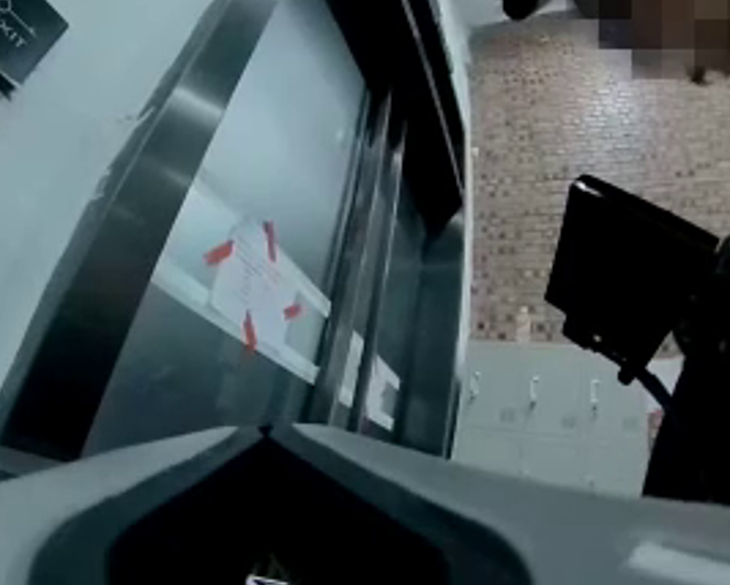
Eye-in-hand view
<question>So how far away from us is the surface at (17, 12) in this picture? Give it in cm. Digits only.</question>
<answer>21.7</answer>
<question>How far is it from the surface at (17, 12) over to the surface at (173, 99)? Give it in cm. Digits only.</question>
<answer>17.5</answer>
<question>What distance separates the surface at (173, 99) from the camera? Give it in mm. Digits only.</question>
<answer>363</answer>
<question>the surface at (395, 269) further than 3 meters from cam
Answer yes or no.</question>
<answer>No</answer>
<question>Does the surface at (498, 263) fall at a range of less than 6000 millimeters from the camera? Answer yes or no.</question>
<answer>Yes</answer>
